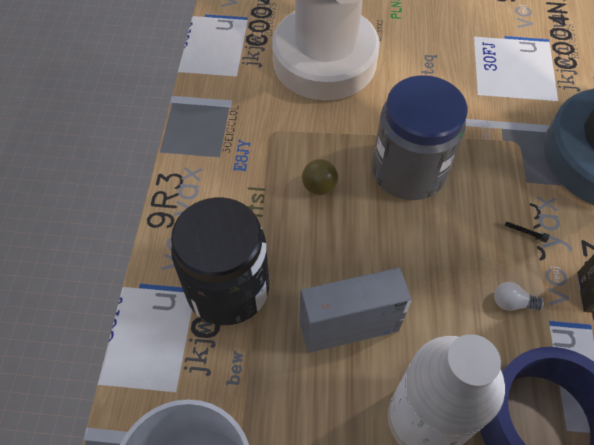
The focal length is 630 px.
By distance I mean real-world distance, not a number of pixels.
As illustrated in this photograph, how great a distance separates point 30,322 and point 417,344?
0.986 metres

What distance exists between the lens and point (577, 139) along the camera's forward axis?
0.578 meters

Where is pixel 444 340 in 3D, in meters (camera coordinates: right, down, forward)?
(0.094, 0.075, 0.398)

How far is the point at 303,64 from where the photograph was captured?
2.041 feet

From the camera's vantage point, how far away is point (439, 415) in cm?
37.8

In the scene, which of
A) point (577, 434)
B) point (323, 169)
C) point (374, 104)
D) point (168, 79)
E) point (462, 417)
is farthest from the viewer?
point (168, 79)

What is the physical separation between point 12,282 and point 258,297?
985mm

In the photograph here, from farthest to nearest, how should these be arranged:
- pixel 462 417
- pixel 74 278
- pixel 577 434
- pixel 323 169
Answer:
pixel 74 278 → pixel 323 169 → pixel 577 434 → pixel 462 417

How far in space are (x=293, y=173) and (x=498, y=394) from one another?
11.45 inches

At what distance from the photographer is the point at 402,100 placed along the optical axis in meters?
0.515

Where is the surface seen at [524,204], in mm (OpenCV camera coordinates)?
(211, -17, 580)

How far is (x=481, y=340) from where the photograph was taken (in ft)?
1.188

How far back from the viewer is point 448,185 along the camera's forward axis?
59.0cm

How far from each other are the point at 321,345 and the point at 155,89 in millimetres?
1217

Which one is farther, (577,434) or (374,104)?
(374,104)

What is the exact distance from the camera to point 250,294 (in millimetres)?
480

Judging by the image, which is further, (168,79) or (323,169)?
(168,79)

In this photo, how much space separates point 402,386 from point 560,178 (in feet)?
0.941

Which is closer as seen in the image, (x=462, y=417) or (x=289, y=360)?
(x=462, y=417)

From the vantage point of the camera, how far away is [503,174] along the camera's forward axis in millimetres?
597

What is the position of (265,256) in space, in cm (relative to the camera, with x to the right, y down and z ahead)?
(-2.4, 2.5, 46.9)

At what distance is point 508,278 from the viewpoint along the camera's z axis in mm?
542

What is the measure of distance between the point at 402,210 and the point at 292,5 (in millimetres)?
292
